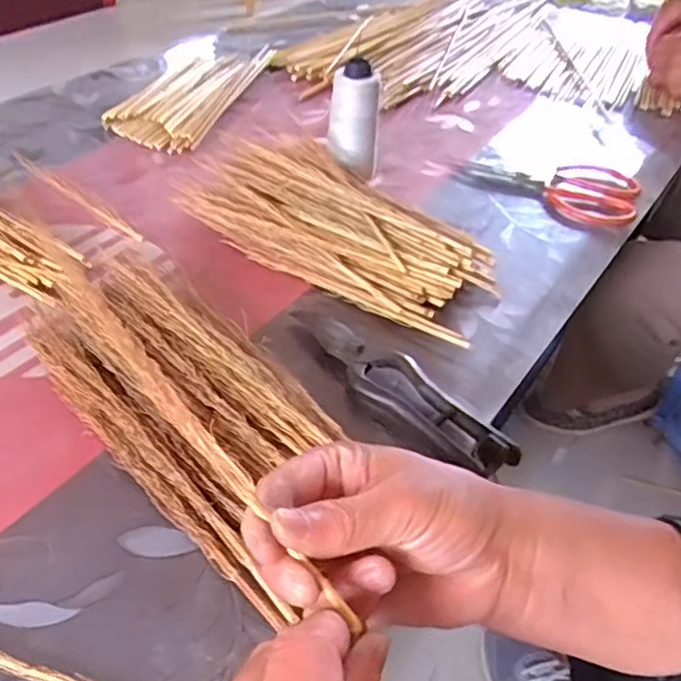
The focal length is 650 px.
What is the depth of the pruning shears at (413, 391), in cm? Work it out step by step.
Opposite edges: (292, 311), (492, 476)
Real span across the line of sight ≈ 17.7 cm
Span in pixels = √((492 - 292)² + (476 - 311)²) = 259 px
Distance = focal length × real span / span in pixels = 650 × 17.7 / 259 = 44.4 cm
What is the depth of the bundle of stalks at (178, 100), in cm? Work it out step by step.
Opposite edges: (133, 141), (275, 50)
Real span across the line of sight ≈ 21.1 cm
Span in pixels = √((275 - 133)² + (141 - 50)²) = 169 px
Distance = focal length × real span / span in pixels = 650 × 21.1 / 169 = 81.2 cm
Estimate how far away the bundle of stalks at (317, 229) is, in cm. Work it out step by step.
Opposite edges: (177, 194), (468, 345)
Real span across the line of sight ≈ 27.9 cm
Span in pixels = √((468 - 177)² + (345 - 194)²) = 328 px
Distance = focal length × real span / span in pixels = 650 × 27.9 / 328 = 55.3 cm
